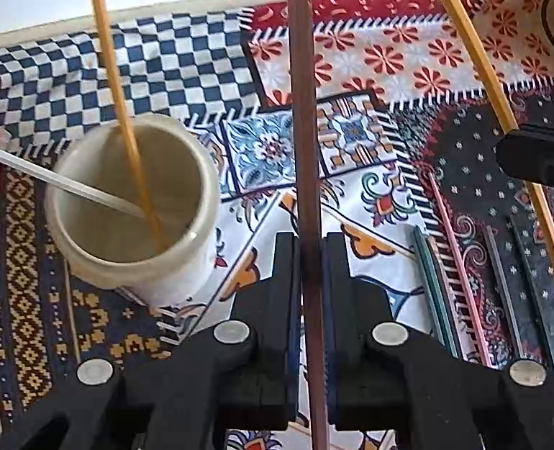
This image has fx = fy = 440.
<question>From the camera, how far is pixel (x=44, y=21)?</question>
<answer>312 mm</answer>
<question>is pixel (x=36, y=57) closer than 740 mm to the camera</question>
<answer>yes</answer>
<question>Guess how far pixel (x=34, y=88) is from the lens.</question>
<answer>339 mm</answer>
